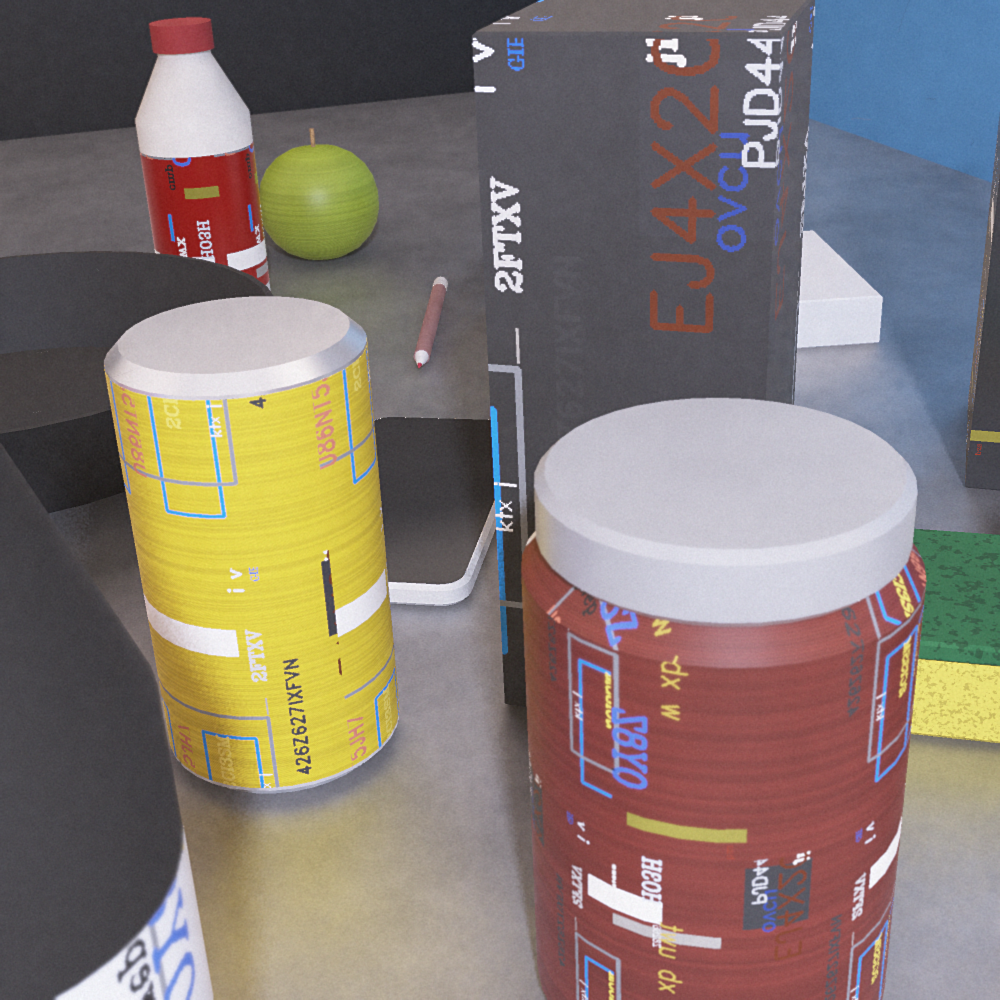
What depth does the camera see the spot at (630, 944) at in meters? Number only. 0.276
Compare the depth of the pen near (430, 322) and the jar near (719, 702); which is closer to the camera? jar
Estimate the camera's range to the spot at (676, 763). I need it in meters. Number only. 0.252
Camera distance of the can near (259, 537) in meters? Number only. 0.350
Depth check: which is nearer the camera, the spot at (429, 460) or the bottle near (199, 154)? spot at (429, 460)
